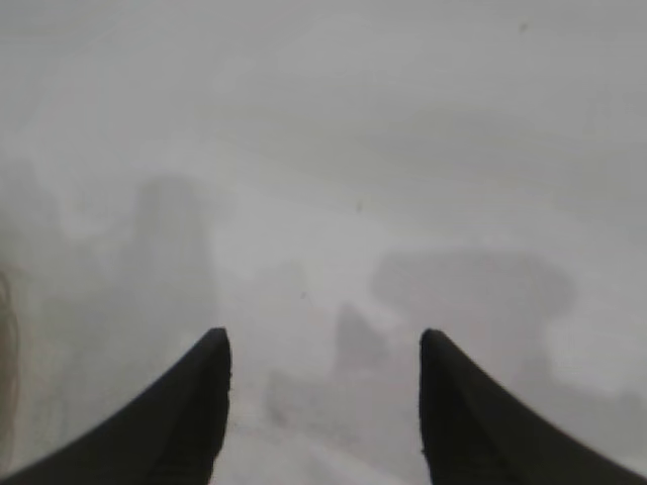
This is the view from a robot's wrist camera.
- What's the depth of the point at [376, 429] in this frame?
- 25.5 cm
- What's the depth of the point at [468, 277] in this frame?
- 25.7 cm
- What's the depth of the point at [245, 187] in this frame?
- 30.1 cm
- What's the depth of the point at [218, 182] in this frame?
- 30.6 cm
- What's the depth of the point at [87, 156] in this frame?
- 33.5 cm
